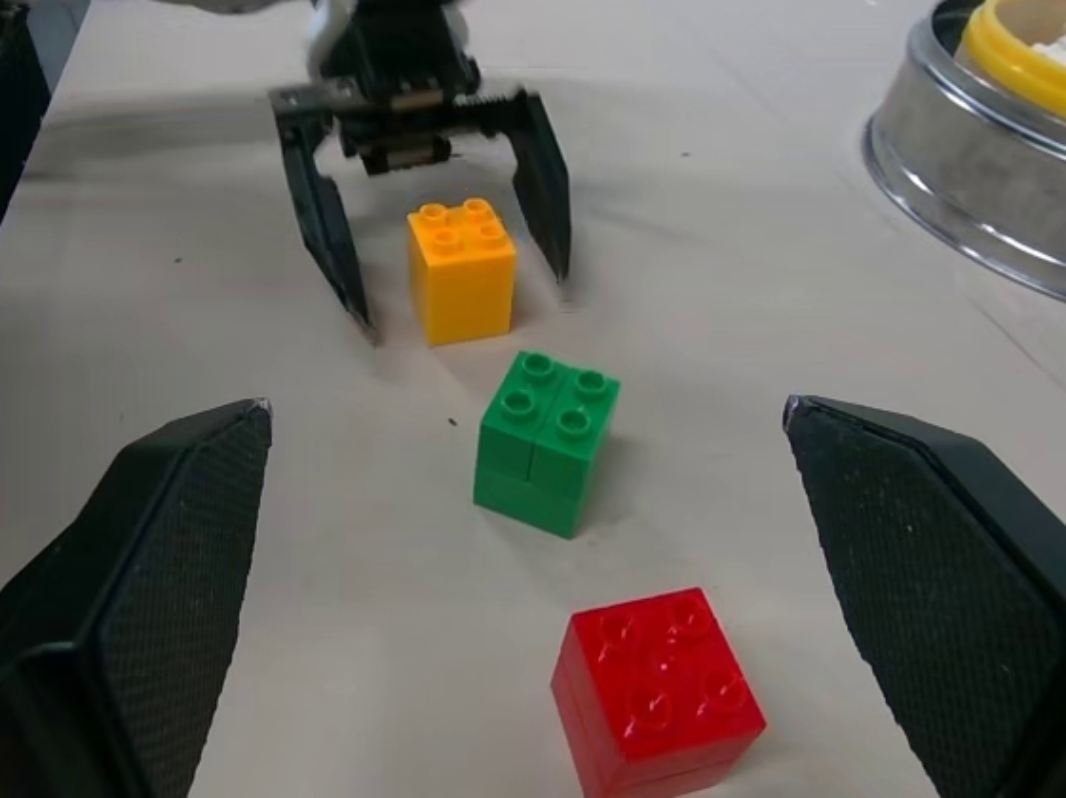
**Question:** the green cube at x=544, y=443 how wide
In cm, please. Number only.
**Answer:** 3.0

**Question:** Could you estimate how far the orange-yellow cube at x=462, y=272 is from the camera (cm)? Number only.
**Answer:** 24.7

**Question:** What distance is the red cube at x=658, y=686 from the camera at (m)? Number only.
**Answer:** 0.152

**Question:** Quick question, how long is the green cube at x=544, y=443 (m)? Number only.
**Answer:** 0.046

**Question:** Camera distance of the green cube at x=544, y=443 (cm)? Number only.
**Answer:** 19.4

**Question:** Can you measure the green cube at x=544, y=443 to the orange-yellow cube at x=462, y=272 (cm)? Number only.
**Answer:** 7.5

